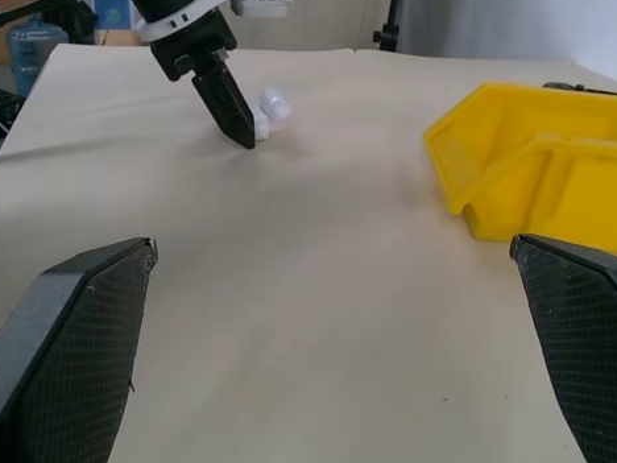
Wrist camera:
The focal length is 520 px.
[request] Is the spot at pixel 572,288 further away from the camera than the spot at pixel 222,69? Answer in JSON.
[reply] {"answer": false}
[request] The spot at pixel 376,223 is how far from the camera? (Unit: inches) Answer in JSON.
[reply] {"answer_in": 13.1}
[request] Tell me the distance between the camera and the spot at pixel 615,401. (Unit: inches) Answer in JSON.
[reply] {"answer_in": 2.8}
[request] Length of the straight line joining the spot at pixel 376,223 and the spot at pixel 183,242? (Unit: inches) Answer in JSON.
[reply] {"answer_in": 4.8}
[request] i need the depth for the spot at pixel 73,449
(Unit: inches) Answer in JSON.
[reply] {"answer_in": 2.6}
[request] Could you estimate how much farther the spot at pixel 508,136 is from the camera than the spot at pixel 183,242? (Unit: inches) Answer in JSON.
[reply] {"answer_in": 4.1}
[request] Any idea how far the spot at pixel 73,449 is from the spot at pixel 615,401? (Unit: inches) Answer in JSON.
[reply] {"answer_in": 2.8}
